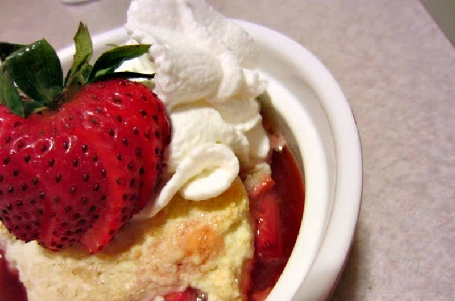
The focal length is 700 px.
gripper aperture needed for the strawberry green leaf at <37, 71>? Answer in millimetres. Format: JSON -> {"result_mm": 12}
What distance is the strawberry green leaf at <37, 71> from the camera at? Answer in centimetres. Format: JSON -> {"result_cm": 16.9}
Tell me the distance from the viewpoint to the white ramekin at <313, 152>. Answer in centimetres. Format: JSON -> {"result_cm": 20.3}
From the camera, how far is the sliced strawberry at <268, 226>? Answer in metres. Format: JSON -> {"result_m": 0.204}
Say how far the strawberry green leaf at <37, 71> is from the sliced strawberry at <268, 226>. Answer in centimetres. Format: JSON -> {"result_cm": 8.0}
